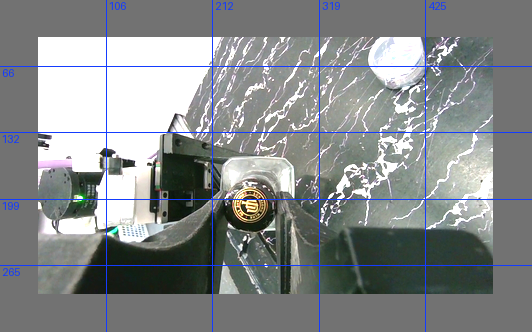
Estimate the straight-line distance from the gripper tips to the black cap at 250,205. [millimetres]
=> Estimated at 23 millimeters.
